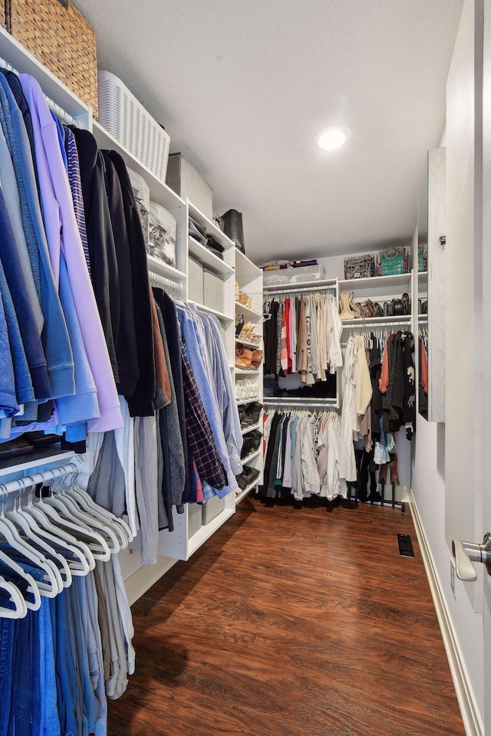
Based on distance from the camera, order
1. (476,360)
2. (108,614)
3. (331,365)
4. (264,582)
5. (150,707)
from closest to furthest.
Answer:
(476,360) → (108,614) → (150,707) → (264,582) → (331,365)

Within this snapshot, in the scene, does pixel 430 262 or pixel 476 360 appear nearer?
pixel 476 360

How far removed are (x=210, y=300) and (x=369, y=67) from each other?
1386 mm

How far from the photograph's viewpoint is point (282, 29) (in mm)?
1275

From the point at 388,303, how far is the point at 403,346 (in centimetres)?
50

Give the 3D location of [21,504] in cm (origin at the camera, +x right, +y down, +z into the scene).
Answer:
(-72, 43, 108)

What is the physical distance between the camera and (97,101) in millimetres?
1366

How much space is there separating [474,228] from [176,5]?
134 centimetres

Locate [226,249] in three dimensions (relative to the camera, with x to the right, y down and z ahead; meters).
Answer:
(-0.14, -0.88, 2.51)

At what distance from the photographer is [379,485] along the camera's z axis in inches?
133

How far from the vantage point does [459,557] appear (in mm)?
519

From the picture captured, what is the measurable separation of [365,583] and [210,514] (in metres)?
1.01

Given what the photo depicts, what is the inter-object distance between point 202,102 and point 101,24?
1.61 ft

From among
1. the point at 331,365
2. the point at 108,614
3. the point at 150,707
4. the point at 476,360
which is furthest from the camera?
the point at 331,365

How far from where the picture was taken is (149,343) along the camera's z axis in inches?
41.6

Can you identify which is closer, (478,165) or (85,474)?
(478,165)

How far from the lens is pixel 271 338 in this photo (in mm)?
3383

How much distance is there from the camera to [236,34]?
4.27 ft

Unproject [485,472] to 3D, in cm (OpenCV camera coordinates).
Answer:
(40, 18, 57)

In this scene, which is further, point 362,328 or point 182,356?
point 362,328

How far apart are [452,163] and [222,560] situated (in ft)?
7.83

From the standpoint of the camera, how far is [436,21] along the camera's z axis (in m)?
1.24

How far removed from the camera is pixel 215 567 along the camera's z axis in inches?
85.3
